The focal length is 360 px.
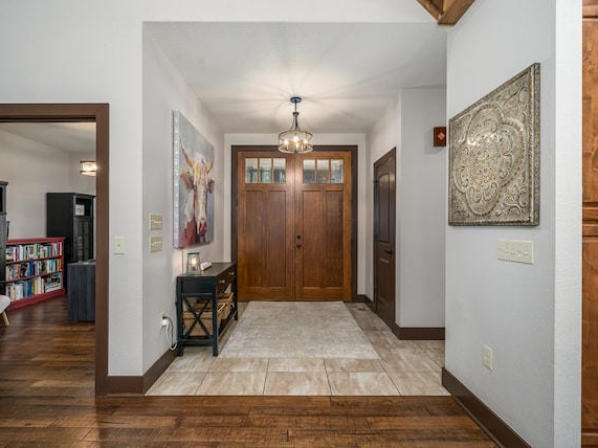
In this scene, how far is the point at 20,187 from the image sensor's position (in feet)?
18.7

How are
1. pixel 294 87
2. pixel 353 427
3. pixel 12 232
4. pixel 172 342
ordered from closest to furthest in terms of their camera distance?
1. pixel 353 427
2. pixel 172 342
3. pixel 294 87
4. pixel 12 232

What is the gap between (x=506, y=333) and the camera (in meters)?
1.94

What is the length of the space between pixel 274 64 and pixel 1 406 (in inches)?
131

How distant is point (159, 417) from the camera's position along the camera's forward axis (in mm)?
2205

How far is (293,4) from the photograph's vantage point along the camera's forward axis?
257 cm

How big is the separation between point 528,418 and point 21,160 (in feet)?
23.6

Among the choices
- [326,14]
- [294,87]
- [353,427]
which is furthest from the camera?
[294,87]

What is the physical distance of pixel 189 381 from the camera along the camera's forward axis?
2711 mm

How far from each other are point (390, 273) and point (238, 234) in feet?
8.20

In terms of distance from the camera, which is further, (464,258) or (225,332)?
(225,332)

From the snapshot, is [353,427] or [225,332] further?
[225,332]

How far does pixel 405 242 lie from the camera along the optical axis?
3.88 m

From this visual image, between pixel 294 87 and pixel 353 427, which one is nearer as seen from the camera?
pixel 353 427

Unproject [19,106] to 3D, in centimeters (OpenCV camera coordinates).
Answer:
(-199, -84, 246)

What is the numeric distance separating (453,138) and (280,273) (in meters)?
3.73

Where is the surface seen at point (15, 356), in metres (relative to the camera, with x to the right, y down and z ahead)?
(-2.60, 1.21, 3.17)

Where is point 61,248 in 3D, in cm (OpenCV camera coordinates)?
(-417, 43, 610)

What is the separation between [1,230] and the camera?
4.75 meters

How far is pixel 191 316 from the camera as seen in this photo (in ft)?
10.8

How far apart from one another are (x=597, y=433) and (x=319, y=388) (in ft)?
5.10

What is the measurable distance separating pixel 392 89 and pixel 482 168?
206cm

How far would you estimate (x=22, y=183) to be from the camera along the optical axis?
574 cm
